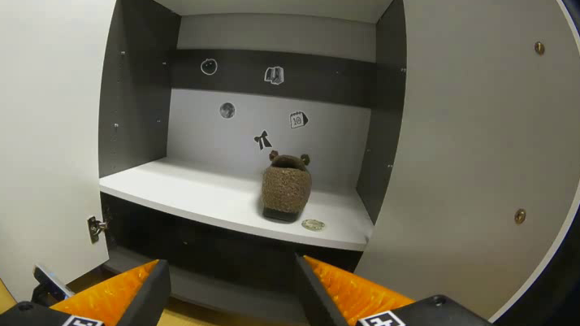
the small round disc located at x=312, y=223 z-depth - 39.3 cm
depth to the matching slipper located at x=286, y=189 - 38.4 cm
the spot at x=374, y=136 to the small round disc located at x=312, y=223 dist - 25.5 cm
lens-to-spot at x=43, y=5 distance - 15.5 cm
